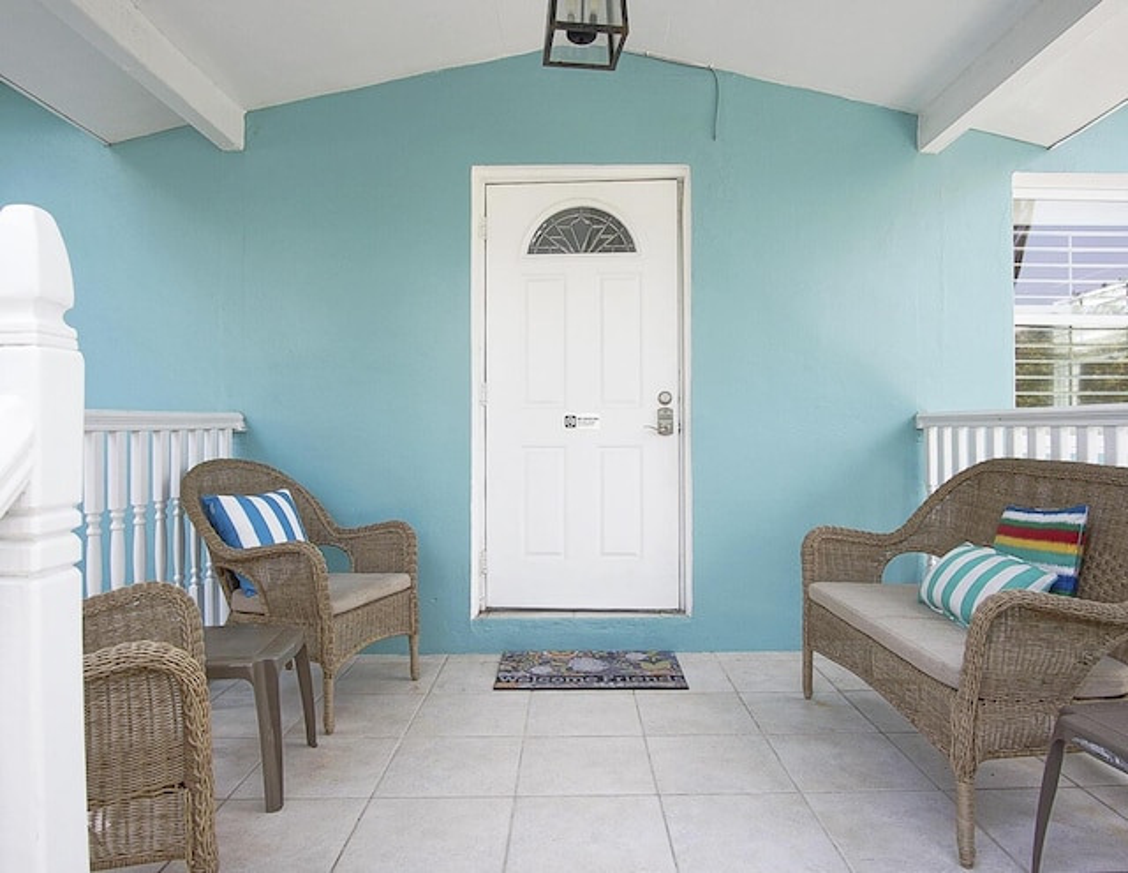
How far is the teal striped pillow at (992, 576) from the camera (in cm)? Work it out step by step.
Endpoints: (919, 597), (1056, 576)
Actual span ≈ 39.1 cm
Apparent span = √((1056 - 919)² + (597 - 576)²) = 139 px
Focal length ≈ 800 px
Depth = focal length · actual span / apparent span = 800 · 39.1 / 139 = 225.0 cm
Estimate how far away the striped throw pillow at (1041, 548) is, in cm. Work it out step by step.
Endpoints: (992, 546), (1083, 546)
Actual span ≈ 25.1 cm
Apparent span = 1083 - 992 = 91 px
Depth = focal length · actual span / apparent span = 800 · 25.1 / 91 = 220.7 cm
